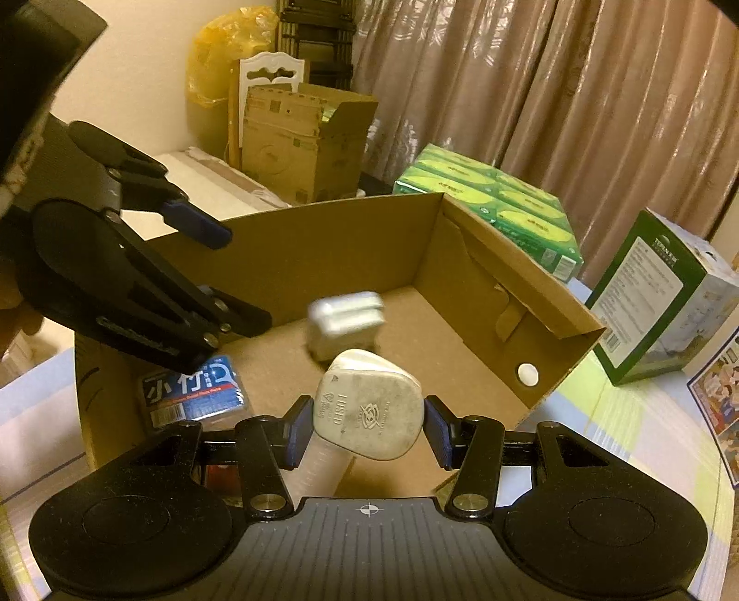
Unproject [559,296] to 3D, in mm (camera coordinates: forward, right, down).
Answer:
(257, 158, -20)

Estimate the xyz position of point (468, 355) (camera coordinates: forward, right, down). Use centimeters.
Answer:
(35.8, 10.5, 3.8)

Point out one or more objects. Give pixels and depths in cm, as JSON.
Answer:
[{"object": "blue packet", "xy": [194, 389], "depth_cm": 23.0}, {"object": "night light", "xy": [344, 319], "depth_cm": 27.5}, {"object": "white fused plug", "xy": [370, 412], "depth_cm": 13.3}, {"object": "box", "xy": [324, 250], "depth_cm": 29.8}]

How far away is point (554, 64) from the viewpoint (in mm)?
846

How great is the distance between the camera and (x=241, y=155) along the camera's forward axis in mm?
1153

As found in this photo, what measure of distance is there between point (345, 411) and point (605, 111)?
4.712ft

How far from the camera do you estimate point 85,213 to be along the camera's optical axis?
0.09 metres

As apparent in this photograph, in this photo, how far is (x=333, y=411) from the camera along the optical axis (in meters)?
0.14

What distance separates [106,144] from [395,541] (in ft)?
0.69

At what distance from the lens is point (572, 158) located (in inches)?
42.09

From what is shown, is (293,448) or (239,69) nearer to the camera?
(293,448)

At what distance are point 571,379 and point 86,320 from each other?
1.459 feet

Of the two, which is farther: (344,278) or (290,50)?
(290,50)

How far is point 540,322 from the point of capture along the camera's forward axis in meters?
0.28

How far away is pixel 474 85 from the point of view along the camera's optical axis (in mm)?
1146

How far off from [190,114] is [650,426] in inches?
70.28

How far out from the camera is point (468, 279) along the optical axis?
0.34 meters
